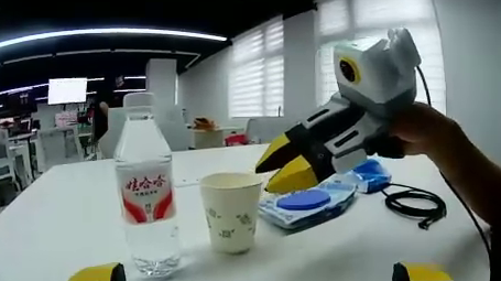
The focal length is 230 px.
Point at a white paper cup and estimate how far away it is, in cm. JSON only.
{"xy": [230, 195], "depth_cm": 22.9}
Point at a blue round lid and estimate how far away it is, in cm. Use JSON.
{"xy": [311, 198], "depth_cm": 38.8}
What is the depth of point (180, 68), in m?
5.740
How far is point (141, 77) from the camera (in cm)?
512.9
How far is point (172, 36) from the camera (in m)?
4.171
